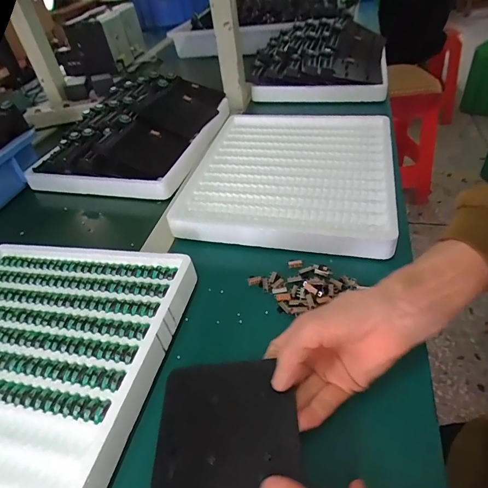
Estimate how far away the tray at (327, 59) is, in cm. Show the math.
Opposite edges: (251, 66), (386, 64)
Actual size ≈ 31.8 cm
Size in pixels = sqrt((386 - 251)^2 + (66 - 64)^2) = 135 px
Focal length ≈ 360 px
Distance from the camera = focal length * actual size / size in pixels = 360 * 31.8 / 135 = 84.8 cm
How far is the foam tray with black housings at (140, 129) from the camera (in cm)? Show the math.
Opposite edges: (27, 182), (227, 101)
Actual size ≈ 41.4 cm
Size in pixels = sqrt((227 - 27)^2 + (182 - 101)^2) = 216 px
Distance from the camera = focal length * actual size / size in pixels = 360 * 41.4 / 216 = 69.0 cm
